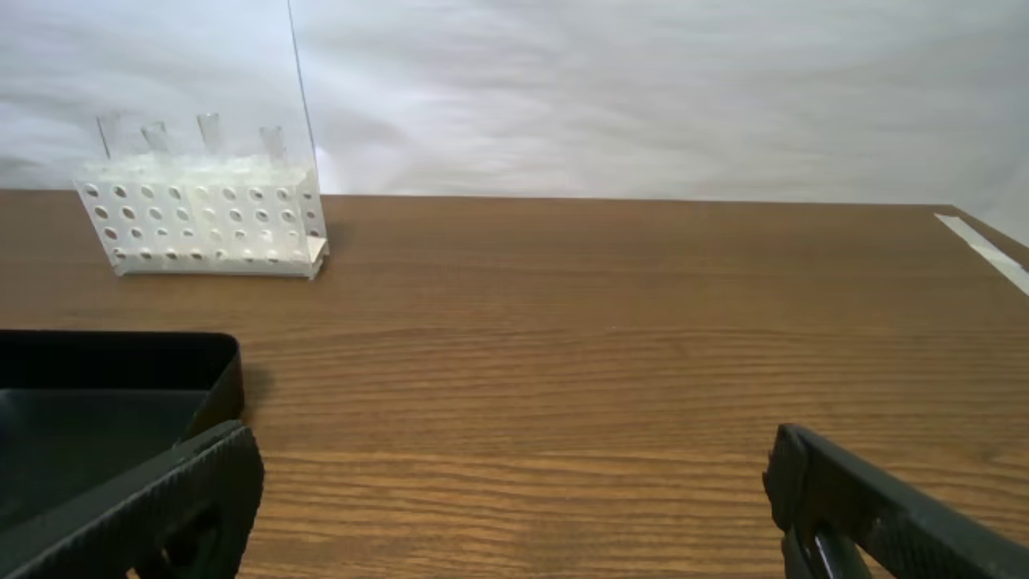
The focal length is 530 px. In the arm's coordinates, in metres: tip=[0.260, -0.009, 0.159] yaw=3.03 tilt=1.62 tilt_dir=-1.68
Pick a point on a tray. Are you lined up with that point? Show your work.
Tray: at (97, 418)
Spot straight below the gripper: below the image
Error right in the image ≈ -0.263 m
Error up in the image ≈ 0.145 m
Image right, in the arm's axes = (cos(yaw), sin(yaw)) = (cos(3.03), sin(3.03)) = (-0.994, 0.111)
Image up, in the arm's axes = (-sin(yaw), cos(yaw)) = (-0.111, -0.994)
Move = error right * image right + error up * image up = -0.263 * (-0.994, 0.111) + 0.145 * (-0.111, -0.994) = (0.245, -0.173) m
Goal = tip + move = (0.260, -0.009) + (0.245, -0.173) = (0.505, -0.182) m
Distance to move = sqrt(0.245^2 + (-0.173)^2) = 0.300 m
Lined up (within 0.02 m)? 0.300 >= 0.02, so no
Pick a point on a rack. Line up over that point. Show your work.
Rack: at (204, 221)
Spot straight below the gripper: below the image
Error right in the image ≈ -0.280 m
Error up in the image ≈ 0.319 m
Image right, in the arm's axes = (cos(yaw), sin(yaw)) = (cos(3.03), sin(3.03)) = (-0.994, 0.111)
Image up, in the arm's axes = (-sin(yaw), cos(yaw)) = (-0.111, -0.994)
Move = error right * image right + error up * image up = -0.280 * (-0.994, 0.111) + 0.319 * (-0.111, -0.994) = (0.243, -0.348) m
Goal = tip + move = (0.260, -0.009) + (0.243, -0.348) = (0.503, -0.357) m
Distance to move = sqrt(0.243^2 + (-0.348)^2) = 0.424 m
Lined up before the move (within 0.02 m)? 0.424 >= 0.02, so no
